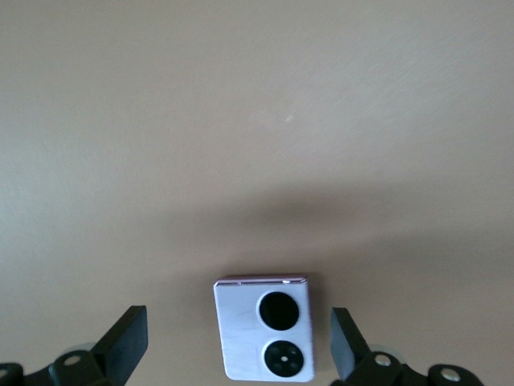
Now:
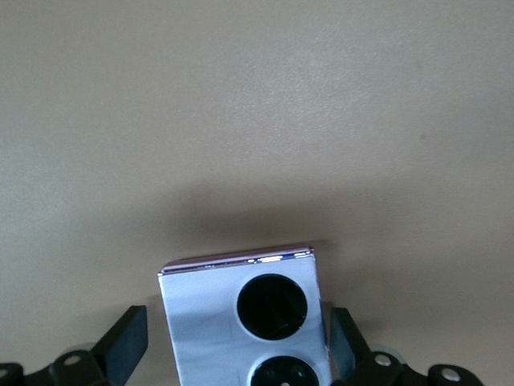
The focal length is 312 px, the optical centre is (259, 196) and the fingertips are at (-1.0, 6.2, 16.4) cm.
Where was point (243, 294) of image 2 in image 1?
[262, 302]
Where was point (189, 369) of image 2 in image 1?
[228, 342]
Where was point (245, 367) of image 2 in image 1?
[261, 344]
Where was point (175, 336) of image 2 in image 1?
[221, 322]
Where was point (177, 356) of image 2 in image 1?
[221, 333]
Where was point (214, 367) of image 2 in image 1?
[243, 343]
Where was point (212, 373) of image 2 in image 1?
[241, 346]
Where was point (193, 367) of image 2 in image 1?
[230, 342]
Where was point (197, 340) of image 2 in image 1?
[233, 326]
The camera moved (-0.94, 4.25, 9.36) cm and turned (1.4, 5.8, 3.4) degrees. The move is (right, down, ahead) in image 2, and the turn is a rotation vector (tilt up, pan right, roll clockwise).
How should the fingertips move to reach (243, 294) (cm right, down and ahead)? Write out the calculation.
In image 1: (262, 302)
Lens distortion: small
Corrected for the turn = (262, 302) rotated by (-1.4, -5.8, -3.4) degrees = (237, 312)
Disparity in y = 312 − 294 = 18 px
Pixels from centre = 312 − 196 = 116 px
Depth = (focal length × move down − pixels from centre × move ahead) ÷ disparity = (312 × 4.25 − 116 × 9.36) ÷ 18 = (1326 − 1085.76) ÷ 18 = 240.24 ÷ 18 = 13.3 cm
Right of the camera = (x − centre x) × depth ÷ focal length = (243 − 259) × 13.3 ÷ 312 = -0.7 cm
Down from the camera = (y − centre y) × depth ÷ focal length = (294 − 196) × 13.3 ÷ 312 = 4.2 cm
From the fingertips = (right, down, depth) − fingertips = (-0.7, 4.2, 13.3) − (-1.0, 6.2, 16.4) = (0.3, -2.0, -3.1) cm
Would the fingertips close on that exact spot? no
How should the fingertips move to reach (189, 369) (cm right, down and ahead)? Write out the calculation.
In image 1: (228, 342)
Lens distortion: small, but the point shifts too little to triangulate reliably
Estimated depth ≈ 14.7 cm
Right of the camera = (x − centre x) × depth ÷ focal length = (189 − 259) × 14.7 ÷ 312 = -3.3 cm
Down from the camera = (y − centre y) × depth ÷ focal length = (369 − 196) × 14.7 ÷ 312 = 8.2 cm
From the fingertips = (right, down, depth) − fingertips = (-3.3, 8.2, 14.7) − (-1.0, 6.2, 16.4) = (-2.3, 2.0, -1.7) cm
Would the fingertips close on that exact spot? maybe
